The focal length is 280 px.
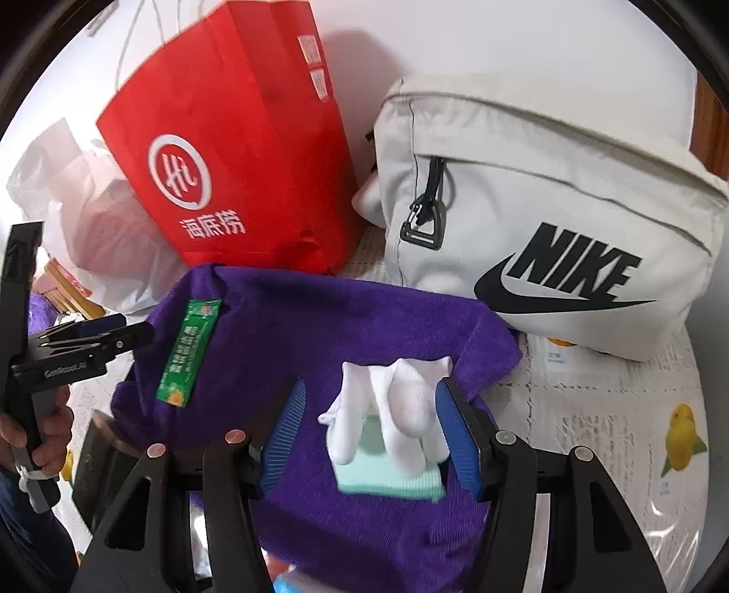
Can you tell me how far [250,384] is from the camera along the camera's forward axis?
22.4 cm

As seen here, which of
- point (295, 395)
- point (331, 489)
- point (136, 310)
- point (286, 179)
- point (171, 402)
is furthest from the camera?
point (136, 310)

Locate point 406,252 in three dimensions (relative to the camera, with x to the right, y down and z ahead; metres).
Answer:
(0.027, -0.044, 0.208)

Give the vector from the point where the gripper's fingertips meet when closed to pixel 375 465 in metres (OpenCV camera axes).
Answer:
(0.002, 0.054, 0.017)

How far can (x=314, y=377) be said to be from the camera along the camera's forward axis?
0.715 ft

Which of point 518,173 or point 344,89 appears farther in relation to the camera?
point 344,89

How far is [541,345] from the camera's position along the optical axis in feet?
0.654

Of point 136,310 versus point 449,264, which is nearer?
point 449,264

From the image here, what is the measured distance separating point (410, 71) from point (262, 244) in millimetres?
228

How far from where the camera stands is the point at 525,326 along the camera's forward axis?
18.8cm

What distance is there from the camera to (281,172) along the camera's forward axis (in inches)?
7.13

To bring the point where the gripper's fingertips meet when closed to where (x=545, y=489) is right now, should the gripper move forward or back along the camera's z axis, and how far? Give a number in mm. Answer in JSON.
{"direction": "back", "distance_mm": 69}

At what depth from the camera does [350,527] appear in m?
0.143

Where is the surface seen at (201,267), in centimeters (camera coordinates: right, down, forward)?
(-19.8, -5.0, 28.5)

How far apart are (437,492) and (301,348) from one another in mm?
160

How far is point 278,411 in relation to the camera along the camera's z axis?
8.6 cm

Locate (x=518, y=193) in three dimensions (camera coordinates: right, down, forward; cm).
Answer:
(9.0, -7.1, 14.3)

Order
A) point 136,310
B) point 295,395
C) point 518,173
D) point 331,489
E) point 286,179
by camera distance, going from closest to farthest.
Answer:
point 295,395 < point 518,173 < point 331,489 < point 286,179 < point 136,310

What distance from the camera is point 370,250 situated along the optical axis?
0.307m

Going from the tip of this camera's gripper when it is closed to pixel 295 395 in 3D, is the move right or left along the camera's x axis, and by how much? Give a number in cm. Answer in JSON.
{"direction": "left", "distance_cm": 3.0}

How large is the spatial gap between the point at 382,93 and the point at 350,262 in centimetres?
18.9

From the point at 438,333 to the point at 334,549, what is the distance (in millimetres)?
173

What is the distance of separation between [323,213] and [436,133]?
0.119 m

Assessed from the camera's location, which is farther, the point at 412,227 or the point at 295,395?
the point at 412,227

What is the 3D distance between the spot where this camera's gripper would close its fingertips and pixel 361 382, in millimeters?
46

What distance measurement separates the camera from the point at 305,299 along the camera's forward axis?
0.252 m

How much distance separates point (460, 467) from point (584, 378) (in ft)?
0.564
